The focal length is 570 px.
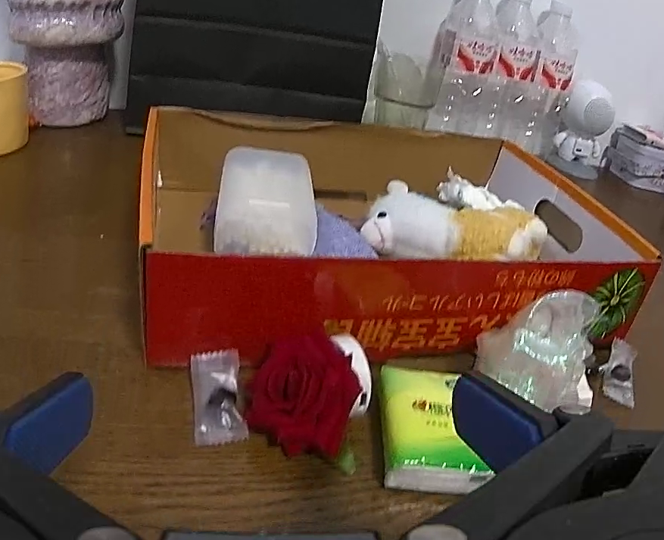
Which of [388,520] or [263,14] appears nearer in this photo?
[388,520]

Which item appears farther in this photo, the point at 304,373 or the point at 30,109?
the point at 30,109

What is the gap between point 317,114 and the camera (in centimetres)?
59.1

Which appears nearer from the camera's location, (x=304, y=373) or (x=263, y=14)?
(x=304, y=373)

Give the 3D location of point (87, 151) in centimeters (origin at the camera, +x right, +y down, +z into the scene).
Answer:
(-23.8, -11.5, 50.8)

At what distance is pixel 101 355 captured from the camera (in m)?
0.277

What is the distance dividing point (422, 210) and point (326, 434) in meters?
0.197

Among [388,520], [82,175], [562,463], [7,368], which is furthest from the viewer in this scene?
[82,175]

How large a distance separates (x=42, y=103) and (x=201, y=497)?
1.618 feet

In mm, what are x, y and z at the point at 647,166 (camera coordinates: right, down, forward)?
(479, -146, 747)

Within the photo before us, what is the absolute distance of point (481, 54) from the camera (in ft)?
2.125

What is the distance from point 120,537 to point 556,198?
1.499 feet

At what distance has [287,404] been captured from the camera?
23.9 centimetres

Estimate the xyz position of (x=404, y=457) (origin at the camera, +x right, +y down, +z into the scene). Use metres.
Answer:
(0.032, 0.080, 0.231)

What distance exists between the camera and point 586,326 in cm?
27.9

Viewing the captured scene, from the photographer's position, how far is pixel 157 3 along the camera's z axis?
50.5 centimetres

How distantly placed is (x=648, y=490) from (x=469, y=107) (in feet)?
2.219

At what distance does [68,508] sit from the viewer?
6.4 cm

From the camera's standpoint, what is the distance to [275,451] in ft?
0.807

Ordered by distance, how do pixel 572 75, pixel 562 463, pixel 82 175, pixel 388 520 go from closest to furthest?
pixel 562 463, pixel 388 520, pixel 82 175, pixel 572 75

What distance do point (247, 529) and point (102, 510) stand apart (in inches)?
2.31

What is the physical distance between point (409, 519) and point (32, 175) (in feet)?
1.366

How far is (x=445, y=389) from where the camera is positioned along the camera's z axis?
0.896 feet
